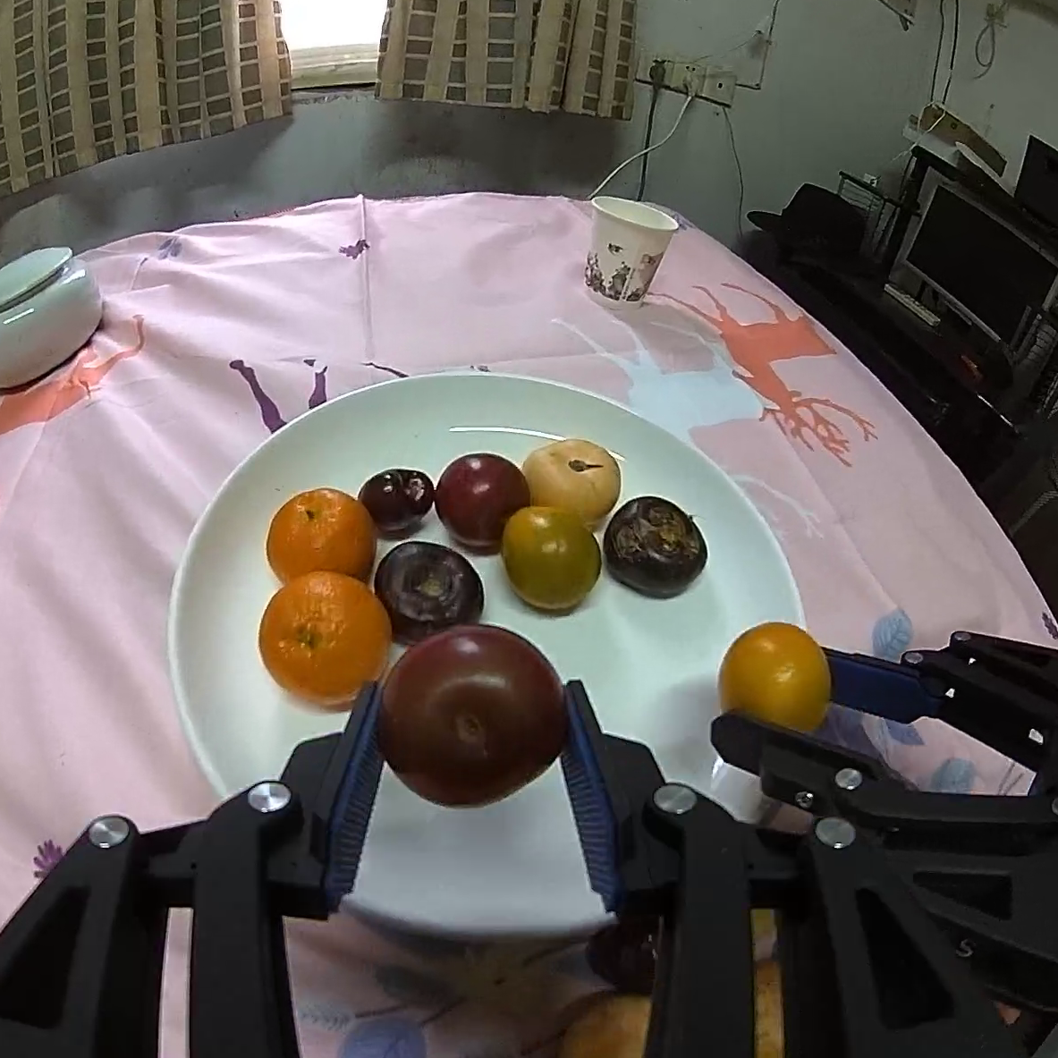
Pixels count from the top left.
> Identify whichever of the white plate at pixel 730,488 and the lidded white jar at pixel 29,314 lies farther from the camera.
the lidded white jar
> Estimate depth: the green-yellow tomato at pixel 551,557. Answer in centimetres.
20.7 cm
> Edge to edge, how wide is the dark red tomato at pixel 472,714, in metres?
0.037 m
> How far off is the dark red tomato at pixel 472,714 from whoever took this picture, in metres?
0.099 m
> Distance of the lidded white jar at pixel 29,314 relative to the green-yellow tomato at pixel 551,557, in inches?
16.8 in
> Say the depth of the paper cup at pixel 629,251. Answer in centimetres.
36.7 cm
